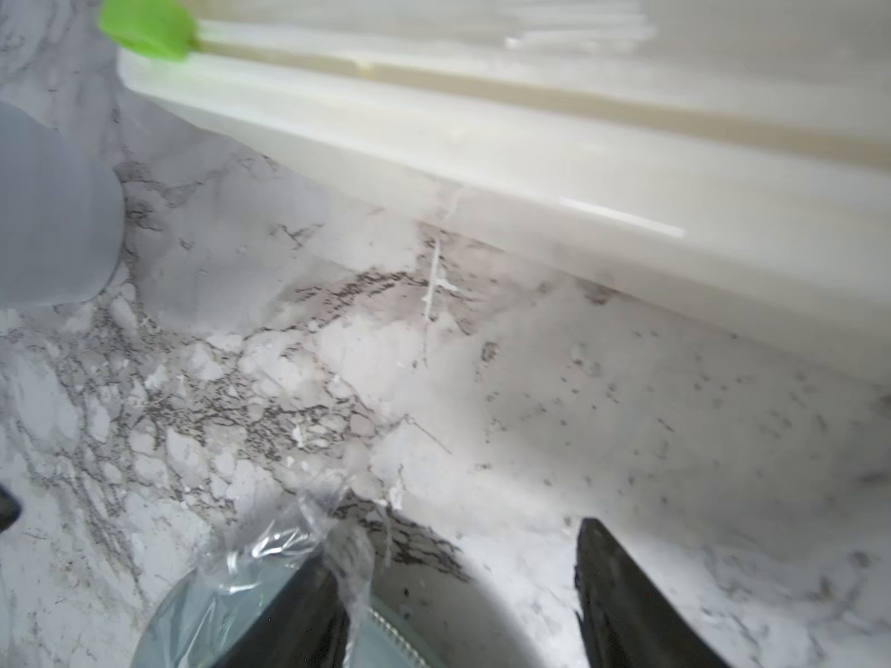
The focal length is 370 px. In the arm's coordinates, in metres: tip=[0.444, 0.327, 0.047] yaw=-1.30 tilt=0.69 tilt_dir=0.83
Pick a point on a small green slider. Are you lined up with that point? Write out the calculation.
Small green slider: pixel (151, 26)
Going straight down, the gripper lands at: (501, 500)
Offset right in the image ≈ -0.049 m
Offset up in the image ≈ 0.107 m
Image right, in the arm's axes = (cos(yaw), sin(yaw)) = (cos(-1.30), sin(-1.30)) = (0.267, -0.964)
Image up, in the arm's axes = (-sin(yaw), cos(yaw)) = (0.964, 0.267)
Move = offset right × image right + offset up × image up = -0.049 × (0.267, -0.964) + 0.107 × (0.964, 0.267) = (0.090, 0.076) m
New position = tip + move = (0.444, 0.327) + (0.090, 0.076) = (0.534, 0.403) m
Distance to move = √(0.090² + 0.076²) = 0.118 m
Lined up (within 0.02 m)? 0.118 ≥ 0.02, so no
